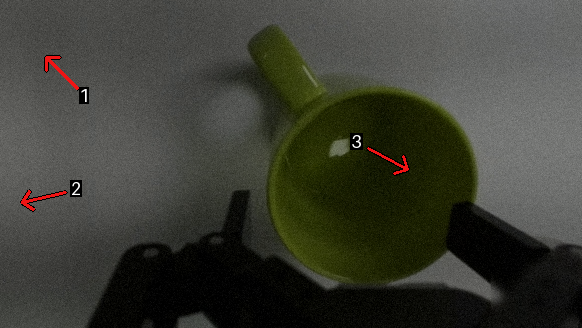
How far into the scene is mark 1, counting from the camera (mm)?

About 218 millimeters.

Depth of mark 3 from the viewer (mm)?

About 204 millimeters.

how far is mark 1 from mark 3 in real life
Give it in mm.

About 222 millimeters.

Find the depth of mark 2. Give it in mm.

About 249 millimeters.

